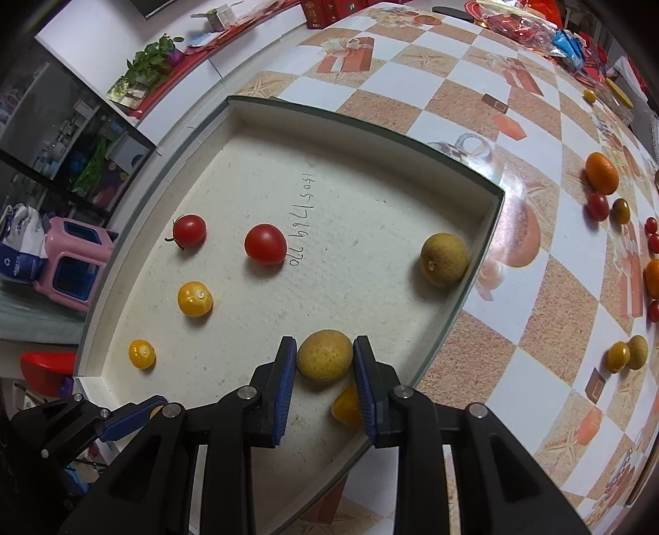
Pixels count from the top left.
<question>For this image, is the camera closer to the surface at (415,258) or not, when compared with the surface at (495,461)? (Y/N)</question>
<answer>N</answer>
<question>For this image, is the camera closer to the surface at (206,175) or not, when compared with the surface at (339,258)? (Y/N)</question>
<answer>N</answer>
<question>For this image, is the camera closer to the surface at (190,238) or not, when compared with the surface at (349,412)? (Y/N)</question>
<answer>N</answer>
<question>Range to the surface at (287,268) in cm? Round it. Digits only.</question>
<answer>15</answer>
<question>How long would a straight line from the surface at (206,175) to the surface at (287,268) be in cm? Round it. Digits only.</question>
<answer>11</answer>
